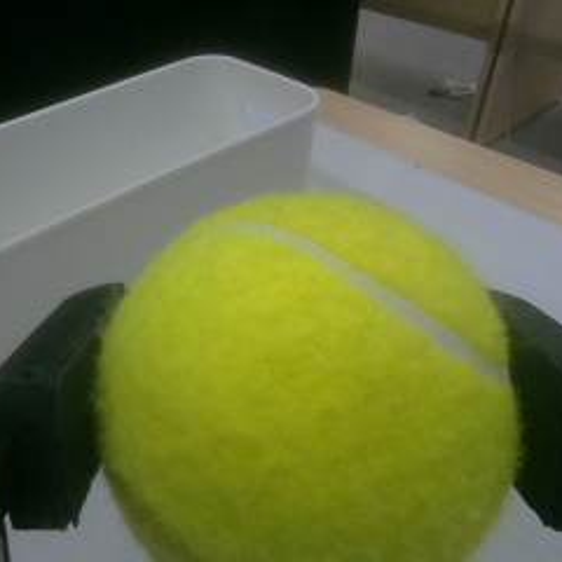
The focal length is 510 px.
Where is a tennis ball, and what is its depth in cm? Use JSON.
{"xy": [310, 425], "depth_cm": 6.0}
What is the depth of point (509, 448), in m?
0.07
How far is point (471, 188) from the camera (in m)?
0.36
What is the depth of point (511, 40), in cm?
143.8
